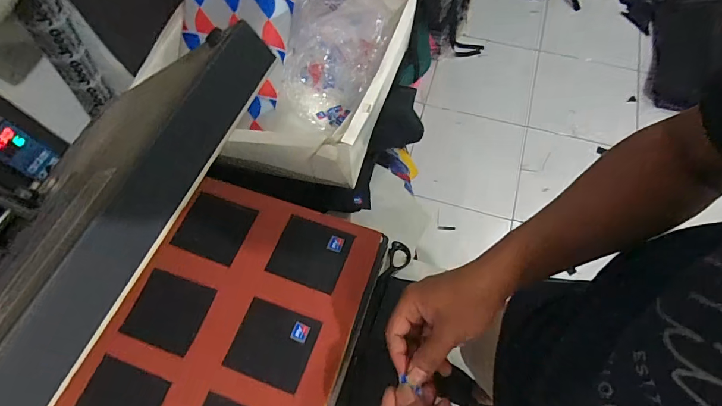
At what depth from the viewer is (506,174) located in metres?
1.46

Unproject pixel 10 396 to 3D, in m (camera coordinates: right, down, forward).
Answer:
(-0.180, 0.099, 0.202)

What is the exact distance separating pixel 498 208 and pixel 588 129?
0.51 meters

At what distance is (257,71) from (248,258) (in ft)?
1.04

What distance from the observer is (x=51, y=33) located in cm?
54.7

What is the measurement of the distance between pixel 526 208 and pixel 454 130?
39.3cm

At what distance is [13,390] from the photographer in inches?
8.00

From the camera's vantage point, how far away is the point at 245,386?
1.562 ft

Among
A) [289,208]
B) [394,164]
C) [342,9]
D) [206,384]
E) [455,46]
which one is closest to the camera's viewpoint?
[206,384]

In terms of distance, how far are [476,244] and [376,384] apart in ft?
2.69

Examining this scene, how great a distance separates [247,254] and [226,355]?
5.17 inches

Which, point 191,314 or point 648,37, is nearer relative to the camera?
point 191,314

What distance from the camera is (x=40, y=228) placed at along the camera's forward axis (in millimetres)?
302

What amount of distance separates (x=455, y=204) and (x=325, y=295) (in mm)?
952

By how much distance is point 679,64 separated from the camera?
1.64 m

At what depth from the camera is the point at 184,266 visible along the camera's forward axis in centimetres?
53.6

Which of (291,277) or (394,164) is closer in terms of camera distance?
(291,277)

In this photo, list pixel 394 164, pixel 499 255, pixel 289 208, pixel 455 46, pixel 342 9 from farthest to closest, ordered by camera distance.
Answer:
pixel 455 46, pixel 394 164, pixel 342 9, pixel 289 208, pixel 499 255

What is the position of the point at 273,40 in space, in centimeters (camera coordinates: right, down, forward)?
(-14.7, -27.3, 66.0)

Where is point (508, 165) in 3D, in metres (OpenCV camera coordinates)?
(0.553, -0.139, 1.470)

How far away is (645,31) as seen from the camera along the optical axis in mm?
1721

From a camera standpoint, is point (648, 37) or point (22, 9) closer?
point (22, 9)

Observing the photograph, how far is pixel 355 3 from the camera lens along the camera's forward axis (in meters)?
0.81
